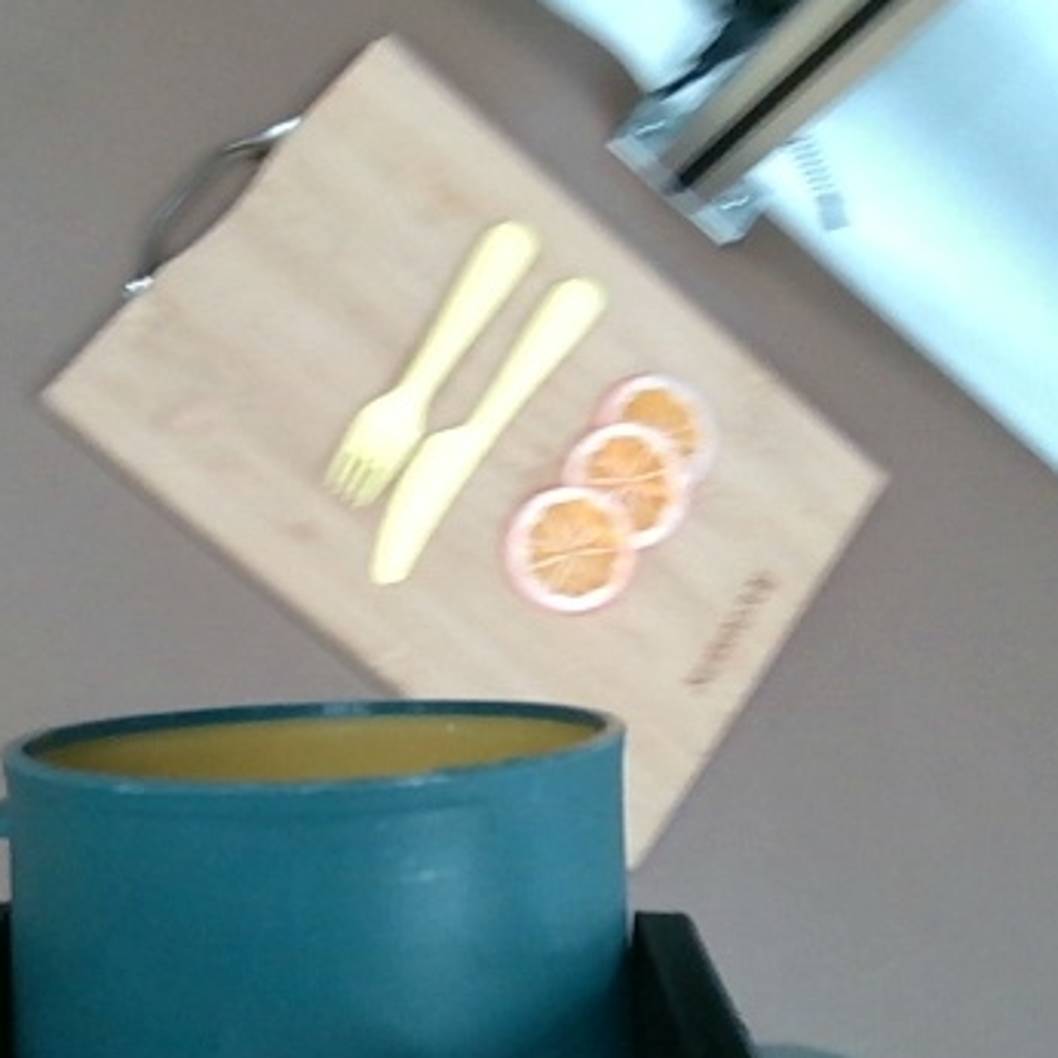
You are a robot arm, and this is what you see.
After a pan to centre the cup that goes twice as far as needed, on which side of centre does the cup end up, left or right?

Right

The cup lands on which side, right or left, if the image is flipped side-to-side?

Right

